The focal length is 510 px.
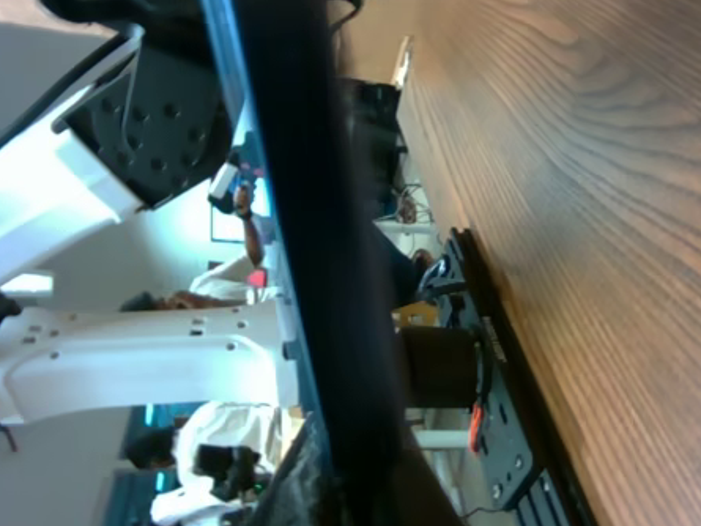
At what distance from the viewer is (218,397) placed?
351 millimetres

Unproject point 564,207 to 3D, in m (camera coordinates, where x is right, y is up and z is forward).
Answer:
(0.142, 0.037, 0.330)

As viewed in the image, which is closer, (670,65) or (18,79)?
(670,65)

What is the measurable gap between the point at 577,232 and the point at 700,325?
10.6 centimetres

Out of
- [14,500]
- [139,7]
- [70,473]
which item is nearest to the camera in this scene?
[139,7]

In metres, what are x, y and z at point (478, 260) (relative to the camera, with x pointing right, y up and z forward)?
(0.113, 0.002, 0.446)

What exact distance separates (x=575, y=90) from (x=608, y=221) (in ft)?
0.319

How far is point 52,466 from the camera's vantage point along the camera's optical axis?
367.7cm

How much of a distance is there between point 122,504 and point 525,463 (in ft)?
13.973

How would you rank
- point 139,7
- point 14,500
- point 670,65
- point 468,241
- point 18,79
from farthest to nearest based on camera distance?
point 14,500
point 18,79
point 468,241
point 670,65
point 139,7

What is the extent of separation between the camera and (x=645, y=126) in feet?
0.860

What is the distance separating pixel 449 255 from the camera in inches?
18.65

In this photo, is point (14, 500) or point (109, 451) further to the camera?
point (109, 451)

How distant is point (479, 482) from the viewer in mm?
363

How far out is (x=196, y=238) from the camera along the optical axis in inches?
146.92

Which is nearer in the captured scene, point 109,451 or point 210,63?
point 210,63

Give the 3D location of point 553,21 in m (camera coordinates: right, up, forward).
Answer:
(0.146, 0.174, 0.356)

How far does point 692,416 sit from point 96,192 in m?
0.294

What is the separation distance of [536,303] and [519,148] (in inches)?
4.93

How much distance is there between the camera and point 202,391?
1.141 feet

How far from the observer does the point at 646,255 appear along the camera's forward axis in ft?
0.837

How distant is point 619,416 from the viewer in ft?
0.877

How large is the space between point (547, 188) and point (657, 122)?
3.99 inches
